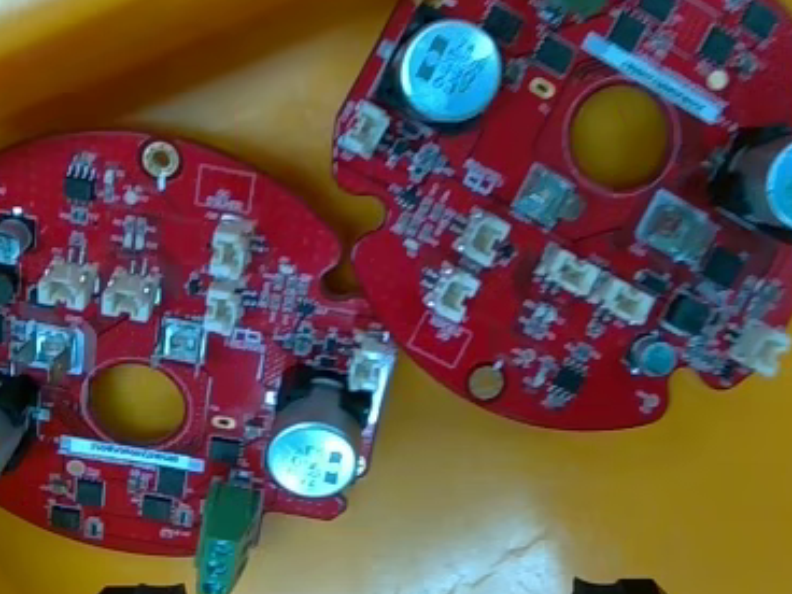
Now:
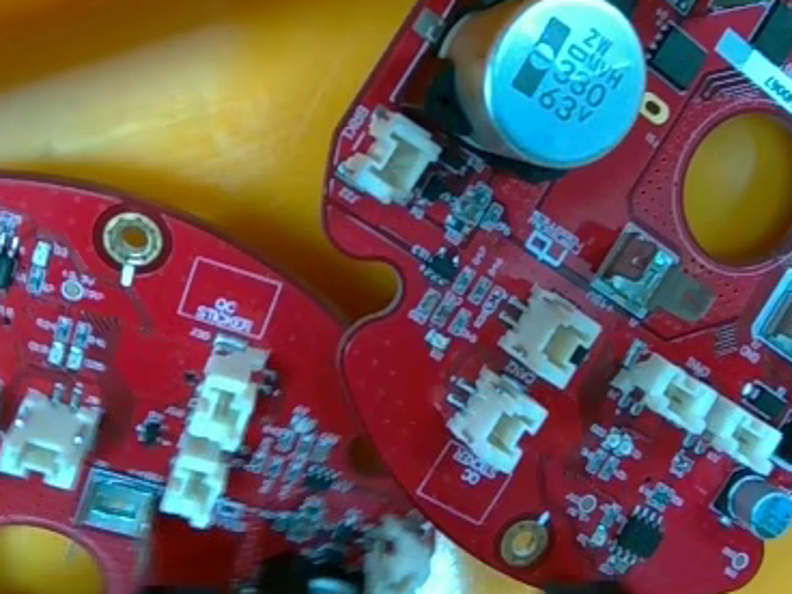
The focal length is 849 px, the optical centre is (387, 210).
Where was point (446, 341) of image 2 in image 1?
[417, 245]
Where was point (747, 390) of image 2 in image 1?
[638, 275]
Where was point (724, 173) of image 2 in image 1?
[609, 128]
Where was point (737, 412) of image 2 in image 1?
[614, 282]
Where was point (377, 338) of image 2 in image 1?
[374, 245]
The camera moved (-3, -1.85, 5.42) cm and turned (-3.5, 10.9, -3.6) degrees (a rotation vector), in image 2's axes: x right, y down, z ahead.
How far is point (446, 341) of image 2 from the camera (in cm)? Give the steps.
In image 1: (417, 245)
Lens distortion: small
Corrected for the turn = (417, 245) rotated by (3.5, -10.9, 3.6) degrees = (254, 190)
Disparity in x = 254 - 446 = -192 px
Pixels from centre = 254 - 387 = -133 px
Depth = (focal length · move right - pixels from centre · move ahead) / disparity = (849 · (-3) - (-133) · 5.42) / (-192) = (-2547 - (-720.86)) / (-192) = -1826.14 / (-192) = 9.5 cm
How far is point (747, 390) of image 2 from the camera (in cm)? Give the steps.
In image 1: (638, 275)
Lens distortion: small
Corrected for the turn = (638, 275) rotated by (3.5, -10.9, 3.6) degrees = (467, 232)
Disparity in x = 467 - 747 = -280 px
Pixels from centre = 467 - 387 = 80 px
Depth = (focal length · move right - pixels from centre · move ahead) / disparity = (849 · (-3) - 80 · 5.42) / (-280) = (-2547 - 433.6) / (-280) = -2980.6 / (-280) = 10.6 cm
